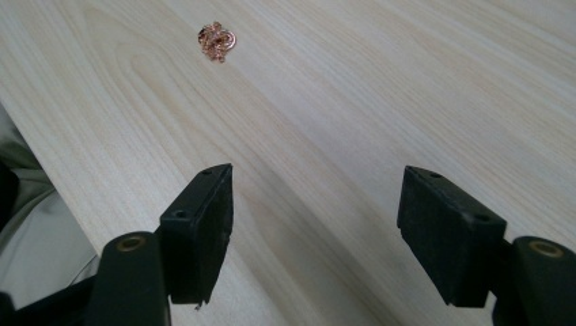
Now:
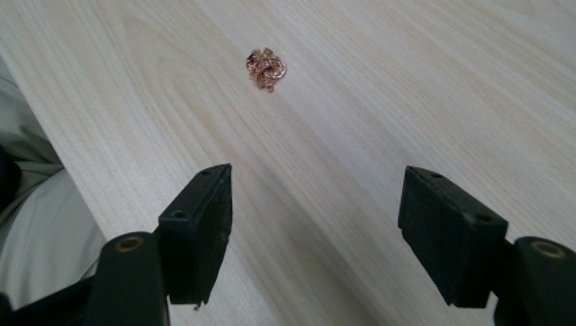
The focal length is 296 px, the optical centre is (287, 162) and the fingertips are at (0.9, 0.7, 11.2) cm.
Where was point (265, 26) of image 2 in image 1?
[216, 3]
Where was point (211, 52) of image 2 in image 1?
[165, 32]
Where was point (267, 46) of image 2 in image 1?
[215, 20]
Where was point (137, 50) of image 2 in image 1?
[97, 37]
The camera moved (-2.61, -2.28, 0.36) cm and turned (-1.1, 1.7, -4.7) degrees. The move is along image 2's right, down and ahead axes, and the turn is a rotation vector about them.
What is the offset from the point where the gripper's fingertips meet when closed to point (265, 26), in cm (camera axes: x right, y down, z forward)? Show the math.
In image 1: (216, 3)
Lens distortion: small
With the camera's turn undone = (216, 3) rotated by (1.1, -1.7, 4.7) degrees = (220, -11)
Parallax in x = 220 - 265 = -45 px
Pixels from centre = 220 - 287 = -67 px
Depth = (focal length * move right - pixels from centre * move ahead) / parallax = (296 * (-2.61) - (-67) * 0.36) / (-45) = (-772.56 - (-24.12)) / (-45) = -748.44 / (-45) = 16.6 cm
Right of the camera = (x - centre x) * depth / focal length = (265 - 287) * 16.6 / 296 = -1.2 cm
Down from the camera = (y - centre y) * depth / focal length = (26 - 162) * 16.6 / 296 = -7.6 cm
Offset = (right, down, depth) - fingertips = (-1.2, -7.6, 16.6) - (0.9, 0.7, 11.2) = (-2.1, -8.3, 5.4) cm
Is that point where the fingertips would close? no
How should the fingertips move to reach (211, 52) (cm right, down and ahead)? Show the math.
In image 1: (165, 32)
Lens distortion: small
With the camera's turn undone = (165, 32) rotated by (1.1, -1.7, 4.7) degrees = (165, 13)
Parallax in x = 165 - 211 = -46 px
Pixels from centre = 165 - 287 = -122 px
Depth = (focal length * move right - pixels from centre * move ahead) / parallax = (296 * (-2.61) - (-122) * 0.36) / (-46) = (-772.56 - (-43.92)) / (-46) = -728.64 / (-46) = 15.8 cm
Right of the camera = (x - centre x) * depth / focal length = (211 - 287) * 15.8 / 296 = -4.1 cm
Down from the camera = (y - centre y) * depth / focal length = (52 - 162) * 15.8 / 296 = -5.9 cm
Offset = (right, down, depth) - fingertips = (-4.1, -5.9, 15.8) - (0.9, 0.7, 11.2) = (-5.0, -6.6, 4.6) cm
Is that point where the fingertips would close? no
